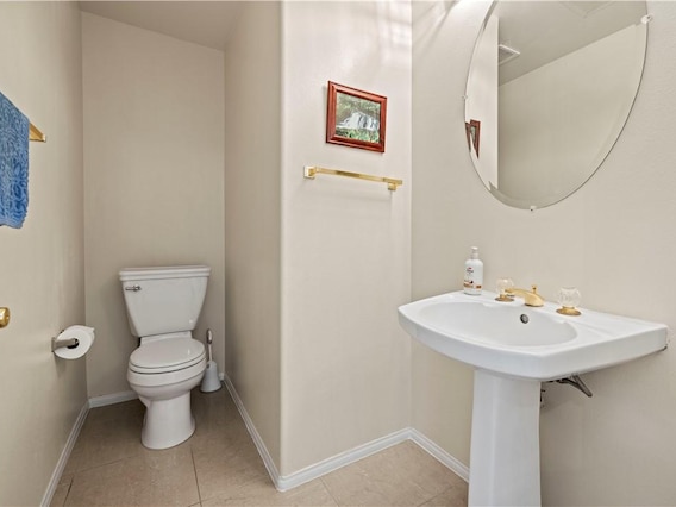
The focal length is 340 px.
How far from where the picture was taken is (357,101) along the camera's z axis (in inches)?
60.5

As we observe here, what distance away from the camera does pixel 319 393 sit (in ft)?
4.94

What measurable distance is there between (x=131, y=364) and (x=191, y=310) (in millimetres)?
488

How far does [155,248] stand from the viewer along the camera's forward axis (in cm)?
229

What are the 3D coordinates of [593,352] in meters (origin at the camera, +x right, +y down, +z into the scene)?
(0.60, 0.23, 0.78)

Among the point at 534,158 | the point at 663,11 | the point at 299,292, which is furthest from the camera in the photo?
the point at 299,292

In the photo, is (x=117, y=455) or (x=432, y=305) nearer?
(x=432, y=305)

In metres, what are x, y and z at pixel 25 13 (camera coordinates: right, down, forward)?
(-1.05, -0.80, 1.18)

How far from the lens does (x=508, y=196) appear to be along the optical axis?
1.27 m

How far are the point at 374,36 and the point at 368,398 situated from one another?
172 centimetres

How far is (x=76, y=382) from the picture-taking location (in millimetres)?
1889

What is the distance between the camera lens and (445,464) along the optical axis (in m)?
1.56

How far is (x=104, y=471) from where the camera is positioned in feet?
5.13

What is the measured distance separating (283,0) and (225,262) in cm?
165

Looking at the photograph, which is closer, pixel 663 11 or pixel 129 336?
pixel 663 11

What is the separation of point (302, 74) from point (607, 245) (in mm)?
1260

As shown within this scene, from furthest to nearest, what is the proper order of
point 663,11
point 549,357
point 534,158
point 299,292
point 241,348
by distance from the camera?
point 241,348
point 299,292
point 534,158
point 663,11
point 549,357

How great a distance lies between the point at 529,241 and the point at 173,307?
6.31 ft

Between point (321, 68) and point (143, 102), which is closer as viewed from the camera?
point (321, 68)

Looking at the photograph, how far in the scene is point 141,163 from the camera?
7.35 feet

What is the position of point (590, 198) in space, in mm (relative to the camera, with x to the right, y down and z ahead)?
(787, -172, 1031)

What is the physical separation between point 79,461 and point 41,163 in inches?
52.9

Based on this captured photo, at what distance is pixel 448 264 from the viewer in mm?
1530
